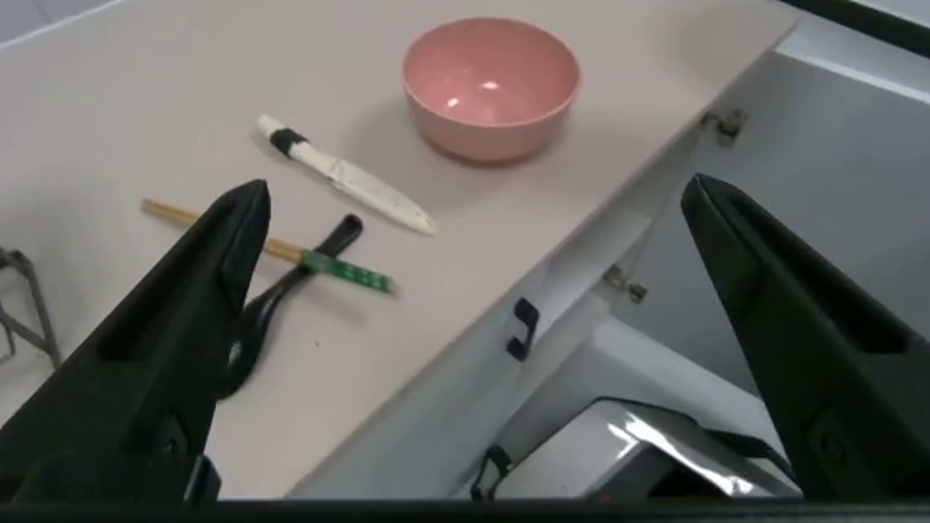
Q: To push the black handle off the farther of the photo's left and right edges, which side of it do I poke, right or left?
A. right B. left
A: B
Q: If the photo were flipped horizontally, which side would the black handle be on, right or left?
A. right B. left
A: A
